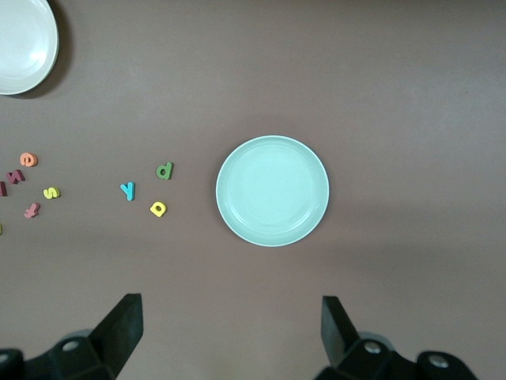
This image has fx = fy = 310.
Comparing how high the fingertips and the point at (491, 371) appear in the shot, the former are higher.
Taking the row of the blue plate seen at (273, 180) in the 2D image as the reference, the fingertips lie below it.
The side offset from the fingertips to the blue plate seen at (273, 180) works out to 0.047 meters to the right.
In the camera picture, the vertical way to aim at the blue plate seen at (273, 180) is up.
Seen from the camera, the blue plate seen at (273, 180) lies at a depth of 0.556 meters.
